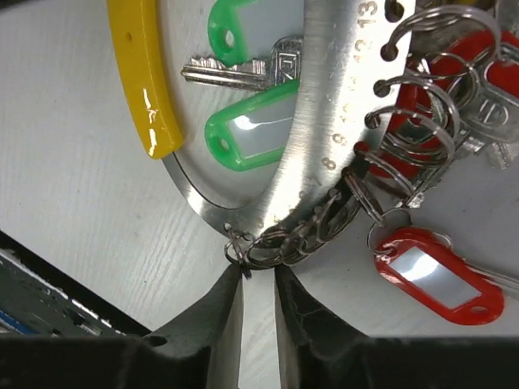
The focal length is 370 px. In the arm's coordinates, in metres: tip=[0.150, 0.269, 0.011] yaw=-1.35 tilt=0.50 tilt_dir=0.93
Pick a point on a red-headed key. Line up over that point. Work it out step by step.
Red-headed key: at (418, 265)
Where the gripper would land: (263, 263)
Gap right in the image ~ 0.058 m
Gap up in the image ~ 0.016 m
Image right, in the arm's axes = (cos(yaw), sin(yaw)) = (cos(-1.35), sin(-1.35)) = (0.219, -0.976)
Image up, in the arm's axes = (-sin(yaw), cos(yaw)) = (0.976, 0.219)
Move = gap right * image right + gap up * image up = 0.058 * (0.219, -0.976) + 0.016 * (0.976, 0.219) = (0.028, -0.053) m
Goal = tip + move = (0.150, 0.269) + (0.028, -0.053) = (0.178, 0.216) m
Length of the move = sqrt(0.028**2 + (-0.053)**2) = 0.060 m
Lined up before the move (within 0.02 m)? 0.060 >= 0.02, so no
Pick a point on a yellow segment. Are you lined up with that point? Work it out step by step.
Yellow segment: at (134, 18)
Where the gripper would land: (263, 263)
Gap right in the image ~ -0.039 m
Gap up in the image ~ 0.089 m
Image right, in the arm's axes = (cos(yaw), sin(yaw)) = (cos(-1.35), sin(-1.35)) = (0.219, -0.976)
Image up, in the arm's axes = (-sin(yaw), cos(yaw)) = (0.976, 0.219)
Move = gap right * image right + gap up * image up = -0.039 * (0.219, -0.976) + 0.089 * (0.976, 0.219) = (0.078, 0.058) m
Goal = tip + move = (0.150, 0.269) + (0.078, 0.058) = (0.228, 0.327) m
Length of the move = sqrt(0.078**2 + 0.058**2) = 0.097 m
Lined up (within 0.02 m)? 0.097 >= 0.02, so no
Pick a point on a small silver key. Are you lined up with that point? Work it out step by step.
Small silver key: at (258, 75)
Where the gripper would land: (263, 263)
Gap right in the image ~ 0.000 m
Gap up in the image ~ 0.074 m
Image right, in the arm's axes = (cos(yaw), sin(yaw)) = (cos(-1.35), sin(-1.35)) = (0.219, -0.976)
Image up, in the arm's axes = (-sin(yaw), cos(yaw)) = (0.976, 0.219)
Move = gap right * image right + gap up * image up = 0.000 * (0.219, -0.976) + 0.074 * (0.976, 0.219) = (0.072, 0.016) m
Goal = tip + move = (0.150, 0.269) + (0.072, 0.016) = (0.222, 0.285) m
Length of the move = sqrt(0.072**2 + 0.016**2) = 0.074 m
Lined up (within 0.02 m)? 0.074 >= 0.02, so no
